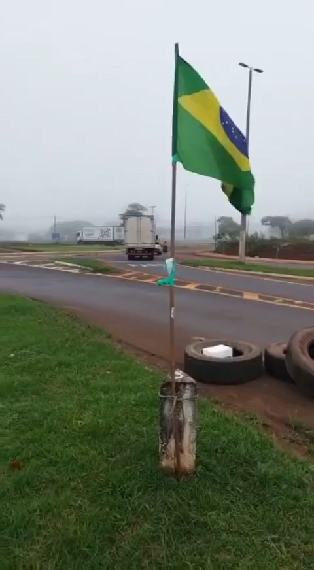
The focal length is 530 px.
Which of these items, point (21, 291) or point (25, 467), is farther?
point (21, 291)

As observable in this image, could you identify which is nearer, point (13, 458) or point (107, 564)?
point (107, 564)

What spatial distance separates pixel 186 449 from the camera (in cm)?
327

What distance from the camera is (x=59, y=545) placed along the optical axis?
269cm

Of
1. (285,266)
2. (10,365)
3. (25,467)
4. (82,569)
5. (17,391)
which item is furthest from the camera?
(285,266)

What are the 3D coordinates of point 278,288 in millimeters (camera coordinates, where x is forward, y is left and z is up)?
(16578, -3822, -113)

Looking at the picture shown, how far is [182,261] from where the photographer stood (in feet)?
98.3

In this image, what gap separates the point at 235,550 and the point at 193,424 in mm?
819

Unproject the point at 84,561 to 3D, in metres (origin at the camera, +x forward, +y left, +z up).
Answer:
(2.57, 0.35, -1.35)

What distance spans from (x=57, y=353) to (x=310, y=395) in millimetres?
3016

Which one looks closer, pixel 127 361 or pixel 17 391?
pixel 17 391

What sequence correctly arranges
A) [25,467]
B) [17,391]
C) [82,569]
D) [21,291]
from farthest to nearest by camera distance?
[21,291] → [17,391] → [25,467] → [82,569]

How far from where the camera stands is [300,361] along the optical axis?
5.41m

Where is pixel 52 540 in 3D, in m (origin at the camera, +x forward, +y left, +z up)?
(2.73, 0.54, -1.33)

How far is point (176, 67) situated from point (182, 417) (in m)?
2.18

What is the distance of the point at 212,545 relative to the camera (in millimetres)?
2645

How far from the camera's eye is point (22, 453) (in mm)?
3691

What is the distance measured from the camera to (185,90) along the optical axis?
3293mm

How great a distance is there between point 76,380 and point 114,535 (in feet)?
8.86

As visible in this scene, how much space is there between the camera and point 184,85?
3307mm

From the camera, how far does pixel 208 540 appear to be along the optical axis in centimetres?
270

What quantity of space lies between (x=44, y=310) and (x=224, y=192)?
6.91m

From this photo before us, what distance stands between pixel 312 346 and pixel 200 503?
3.56 m
